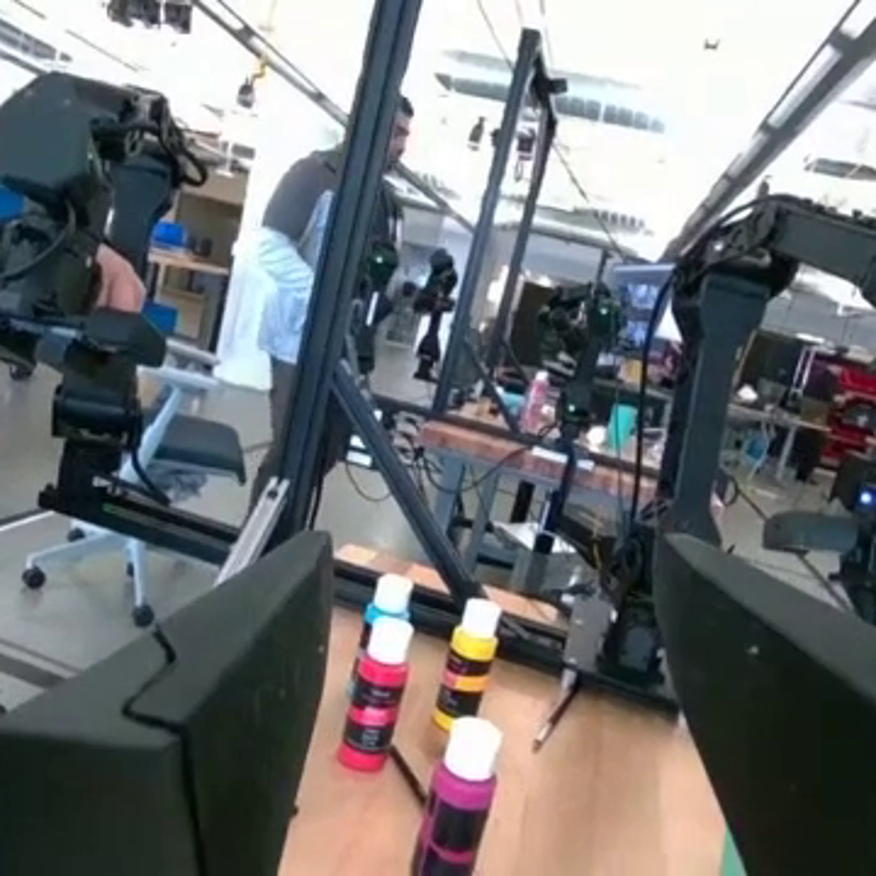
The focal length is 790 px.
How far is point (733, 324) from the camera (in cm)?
70.1
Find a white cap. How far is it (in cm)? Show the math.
Position in the image: (473, 733)
Opposite edges: (464, 779), (480, 718)
Size in the image = sqrt((480 - 464)^2 + (779 - 718)^2) = 63 px
True size: about 3.1 cm
Distance = focal length * true size / size in the image = 790 * 3.1 / 63 = 38.9 cm
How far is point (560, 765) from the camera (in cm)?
59.1
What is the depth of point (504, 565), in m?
3.409
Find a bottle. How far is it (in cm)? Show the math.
Position in the image: (463, 789)
Opposite edges: (430, 793), (489, 807)
Size in the image = sqrt((489 - 430)^2 + (807 - 793)^2) = 61 px
True size: about 3.1 cm
Distance = focal length * true size / size in the image = 790 * 3.1 / 61 = 40.1 cm
